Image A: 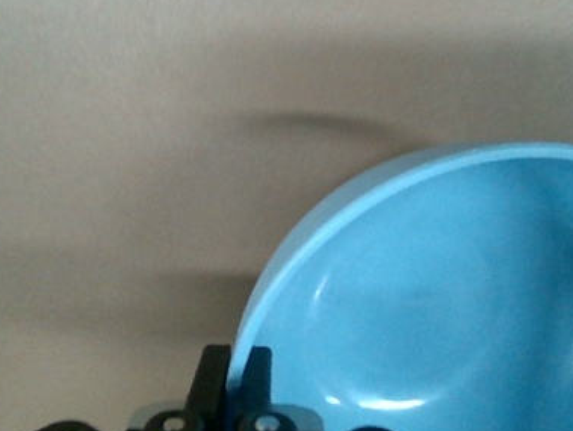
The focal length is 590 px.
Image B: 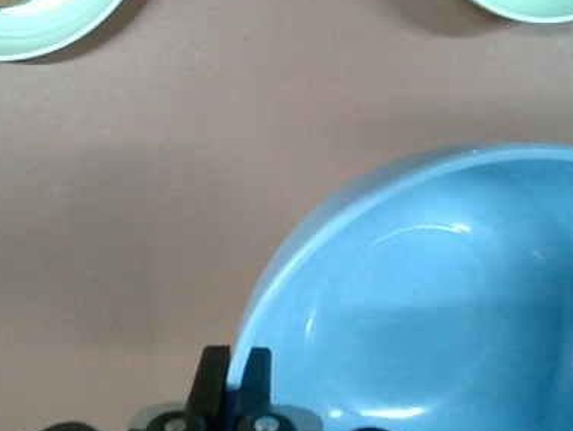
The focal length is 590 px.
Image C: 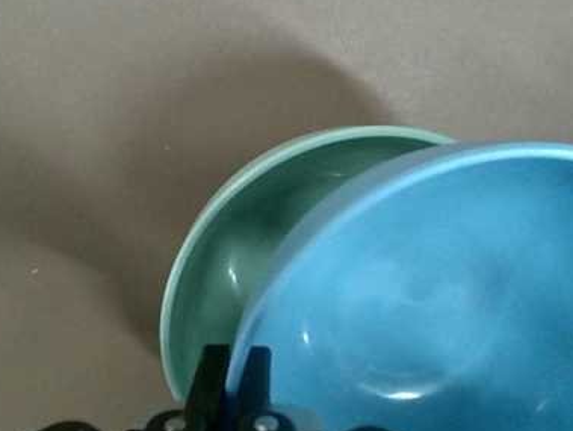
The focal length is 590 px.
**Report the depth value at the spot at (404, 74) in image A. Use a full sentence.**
The camera sees the spot at (404, 74) in image A at a depth of 194 millimetres.

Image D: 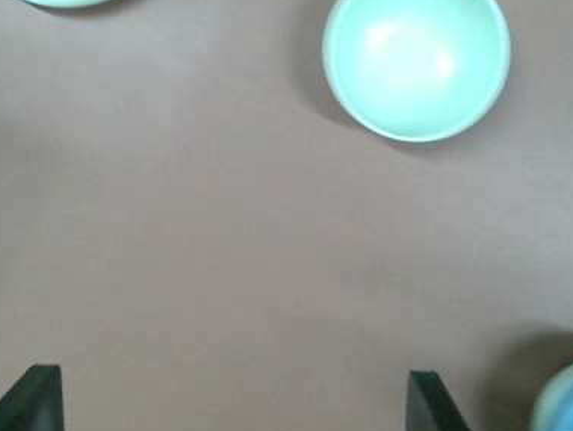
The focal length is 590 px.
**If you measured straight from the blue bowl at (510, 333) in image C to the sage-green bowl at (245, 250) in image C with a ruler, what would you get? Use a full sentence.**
The actual distance between the blue bowl at (510, 333) in image C and the sage-green bowl at (245, 250) in image C is close to 96 millimetres.

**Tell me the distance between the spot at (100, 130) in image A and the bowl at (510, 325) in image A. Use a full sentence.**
From the spot at (100, 130) in image A to the bowl at (510, 325) in image A it is 153 millimetres.

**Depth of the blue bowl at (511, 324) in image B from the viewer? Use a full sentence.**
Seen from the camera, the blue bowl at (511, 324) in image B lies at a depth of 195 millimetres.

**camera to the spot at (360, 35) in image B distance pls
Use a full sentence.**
From the lens, the spot at (360, 35) in image B is about 368 millimetres away.

